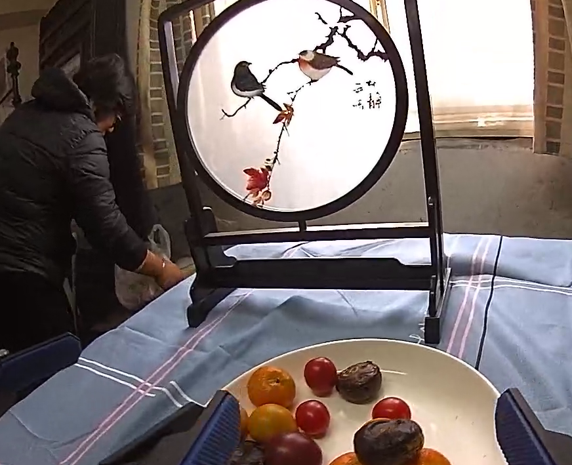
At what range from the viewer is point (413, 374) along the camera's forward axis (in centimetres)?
32.9

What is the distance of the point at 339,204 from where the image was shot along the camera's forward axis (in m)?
0.493

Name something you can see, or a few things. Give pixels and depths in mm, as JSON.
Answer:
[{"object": "brown fruit", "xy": [388, 444], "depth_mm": 210}]

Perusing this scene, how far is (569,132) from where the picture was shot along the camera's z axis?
0.748 m

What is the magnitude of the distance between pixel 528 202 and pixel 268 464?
102.1 centimetres

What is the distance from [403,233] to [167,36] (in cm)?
43.1

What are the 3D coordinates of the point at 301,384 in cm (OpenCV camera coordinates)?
(1.2, 14.2, 36.3)

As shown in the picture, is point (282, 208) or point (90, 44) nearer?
point (282, 208)

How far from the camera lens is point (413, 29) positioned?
378 millimetres

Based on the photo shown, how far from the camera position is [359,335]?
45.5cm

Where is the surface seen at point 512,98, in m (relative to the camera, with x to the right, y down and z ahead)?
(0.600, -0.397, 0.950)

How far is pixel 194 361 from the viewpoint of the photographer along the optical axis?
46.2 cm

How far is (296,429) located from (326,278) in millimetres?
254

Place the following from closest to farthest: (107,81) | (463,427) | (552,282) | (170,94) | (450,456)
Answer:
(450,456)
(463,427)
(552,282)
(170,94)
(107,81)

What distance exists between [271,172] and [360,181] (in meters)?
0.116

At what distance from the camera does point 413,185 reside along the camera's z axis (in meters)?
1.137

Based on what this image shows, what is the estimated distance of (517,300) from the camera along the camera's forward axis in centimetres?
43.4

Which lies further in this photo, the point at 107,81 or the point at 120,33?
the point at 120,33
